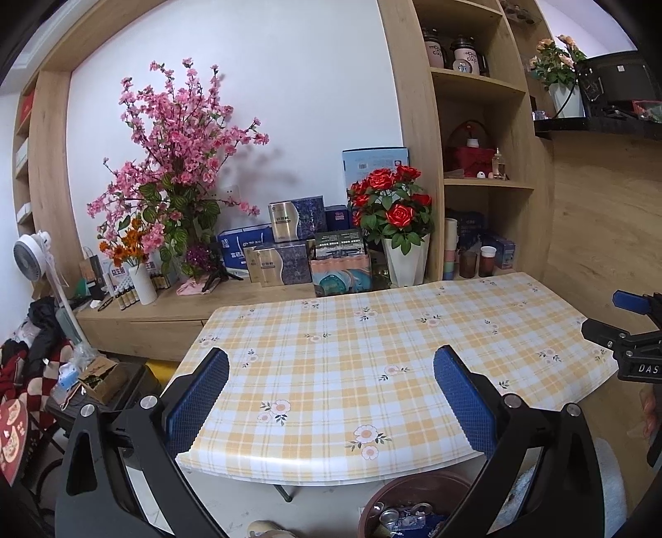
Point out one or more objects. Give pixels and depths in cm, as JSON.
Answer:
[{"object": "tall pink blossom arrangement", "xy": [178, 165], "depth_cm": 81.1}]

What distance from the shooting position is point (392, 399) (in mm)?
431

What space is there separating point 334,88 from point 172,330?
124.4 cm

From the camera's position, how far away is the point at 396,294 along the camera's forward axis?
0.798m

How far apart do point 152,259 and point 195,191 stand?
1.554 feet

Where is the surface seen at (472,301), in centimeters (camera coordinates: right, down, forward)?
(44.2, 8.2, 69.4)

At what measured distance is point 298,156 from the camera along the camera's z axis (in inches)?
40.22

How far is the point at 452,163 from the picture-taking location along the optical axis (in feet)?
2.952

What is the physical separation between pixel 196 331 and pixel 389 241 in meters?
0.801

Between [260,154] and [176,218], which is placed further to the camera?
[260,154]

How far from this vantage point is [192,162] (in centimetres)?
77.9

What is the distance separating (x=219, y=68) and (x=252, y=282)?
1.065m

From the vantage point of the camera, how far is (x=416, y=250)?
0.809 metres

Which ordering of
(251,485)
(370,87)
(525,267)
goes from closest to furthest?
(251,485), (525,267), (370,87)

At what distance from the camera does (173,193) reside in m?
0.874

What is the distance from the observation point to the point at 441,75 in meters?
0.566

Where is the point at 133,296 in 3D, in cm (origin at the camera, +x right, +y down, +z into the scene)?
(-101.0, 11.0, 102.4)
